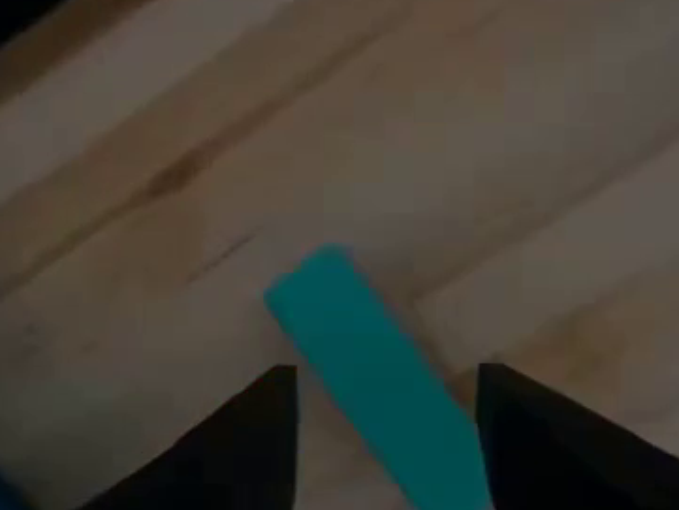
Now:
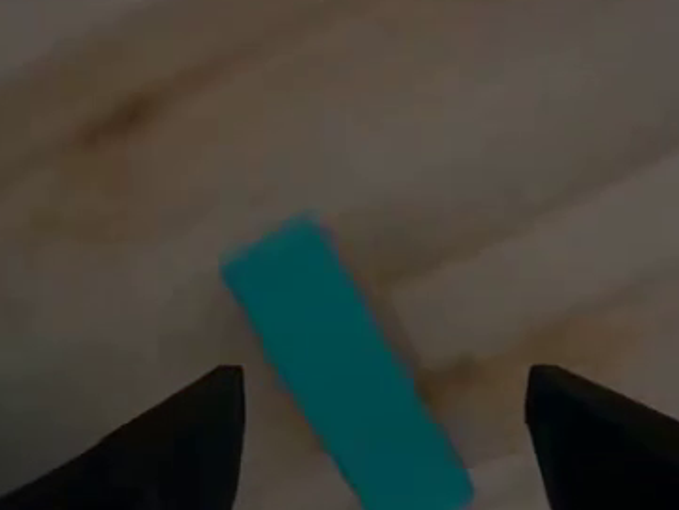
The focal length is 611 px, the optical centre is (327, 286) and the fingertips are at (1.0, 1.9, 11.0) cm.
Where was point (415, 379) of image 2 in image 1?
[446, 382]
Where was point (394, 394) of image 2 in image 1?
[426, 396]
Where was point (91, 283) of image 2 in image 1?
[157, 320]
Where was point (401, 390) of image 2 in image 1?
[434, 394]
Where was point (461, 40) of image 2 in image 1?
[460, 74]
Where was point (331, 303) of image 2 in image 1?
[363, 318]
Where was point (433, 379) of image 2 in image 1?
[462, 381]
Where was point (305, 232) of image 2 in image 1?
[333, 257]
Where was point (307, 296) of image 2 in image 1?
[341, 313]
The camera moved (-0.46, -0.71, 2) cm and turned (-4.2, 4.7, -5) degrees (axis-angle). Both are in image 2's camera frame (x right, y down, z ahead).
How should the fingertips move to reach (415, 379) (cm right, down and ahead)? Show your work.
Match in image 1: (446, 382)
Lens distortion: small
With the camera's turn undone = (446, 382) rotated by (4.2, -4.7, 5) degrees = (387, 343)
Parallax in y = 343 - 379 = -36 px
Pixels from centre = 343 - 286 = 57 px
Depth = (focal length × move down - pixels from centre × move ahead) / parallax = (611 × (-0.71) - 57 × 2) / (-36) = (-433.81 - 114) / (-36) = -547.81 / (-36) = 15.2 cm
Right of the camera = (x - centre x) × depth / focal length = (415 - 327) × 15.2 / 611 = 2.2 cm
Down from the camera = (y - centre y) × depth / focal length = (379 - 286) × 15.2 / 611 = 2.3 cm
Offset = (right, down, depth) - fingertips = (2.2, 2.3, 15.2) - (1.0, 1.9, 11.0) = (1.2, 0.4, 4.2) cm
Between the fingers? no
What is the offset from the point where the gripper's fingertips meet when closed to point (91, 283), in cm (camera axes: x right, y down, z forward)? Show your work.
Match in image 1: (157, 320)
Lens distortion: small
With the camera's turn undone = (157, 320) rotated by (4.2, -4.7, 5) degrees = (101, 258)
Parallax in y = 258 - 283 = -25 px
Pixels from centre = 258 - 286 = -28 px
Depth = (focal length × move down - pixels from centre × move ahead) / parallax = (611 × (-0.71) - (-28) × 2) / (-25) = (-433.81 - (-56)) / (-25) = -377.81 / (-25) = 15.1 cm
Right of the camera = (x - centre x) × depth / focal length = (91 - 327) × 15.1 / 611 = -5.8 cm
Down from the camera = (y - centre y) × depth / focal length = (283 - 286) × 15.1 / 611 = -0.1 cm
Offset = (right, down, depth) - fingertips = (-5.8, -0.1, 15.1) - (1.0, 1.9, 11.0) = (-6.8, -2.0, 4.1) cm
Between the fingers? no
